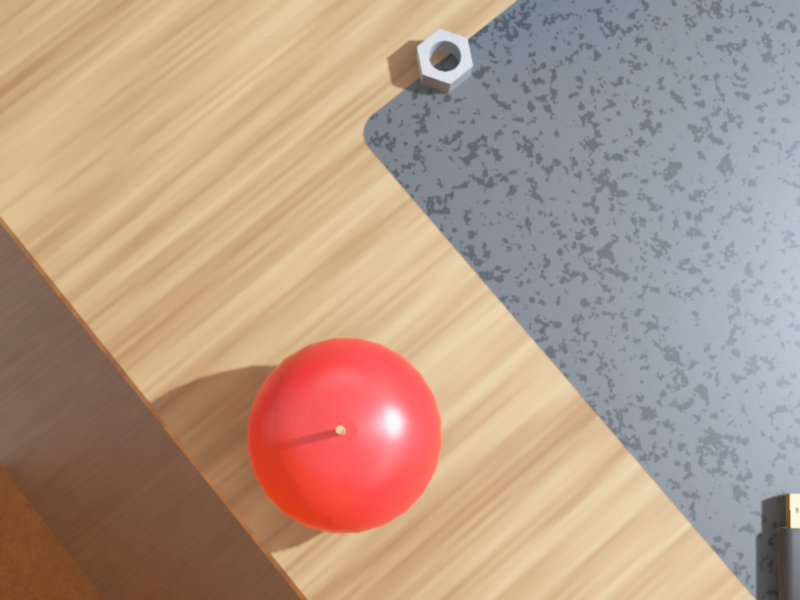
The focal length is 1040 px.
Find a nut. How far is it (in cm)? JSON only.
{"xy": [446, 45], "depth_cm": 39.7}
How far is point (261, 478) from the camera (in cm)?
33.4
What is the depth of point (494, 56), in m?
0.40
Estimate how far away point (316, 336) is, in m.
0.38
